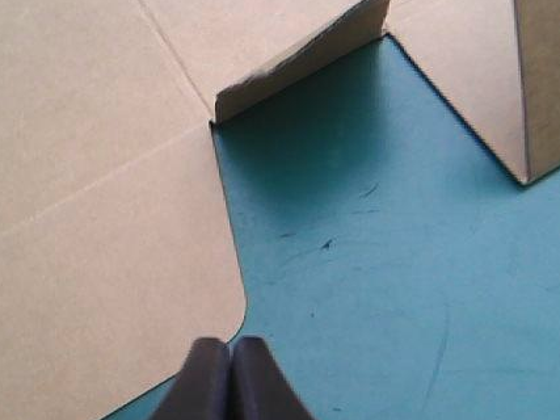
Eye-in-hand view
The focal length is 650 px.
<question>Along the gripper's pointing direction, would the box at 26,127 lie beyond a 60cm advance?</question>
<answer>No</answer>
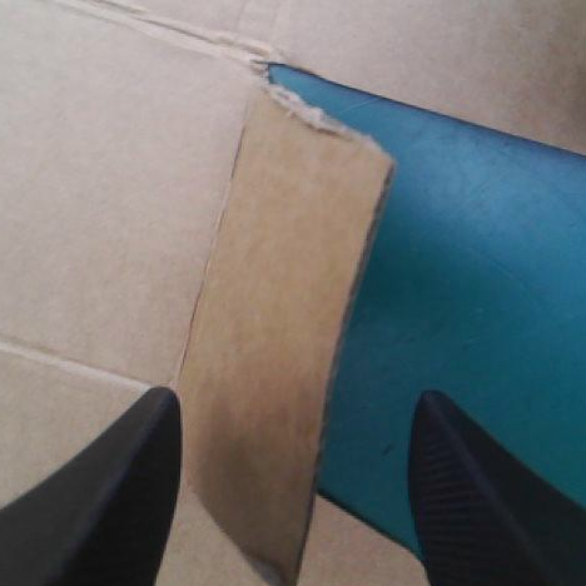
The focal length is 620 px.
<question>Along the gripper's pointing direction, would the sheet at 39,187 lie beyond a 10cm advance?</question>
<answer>No</answer>
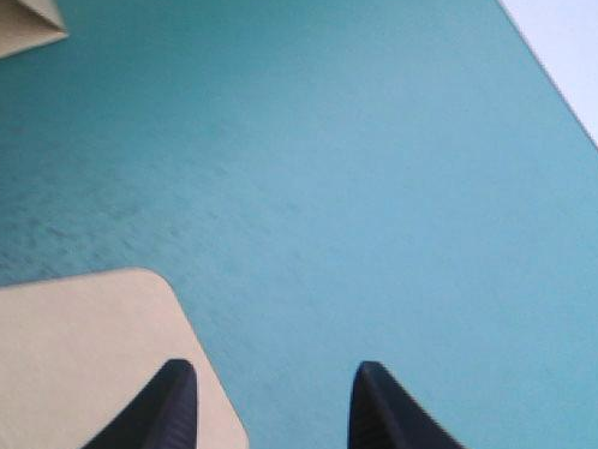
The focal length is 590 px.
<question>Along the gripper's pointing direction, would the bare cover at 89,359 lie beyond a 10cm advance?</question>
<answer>Yes</answer>
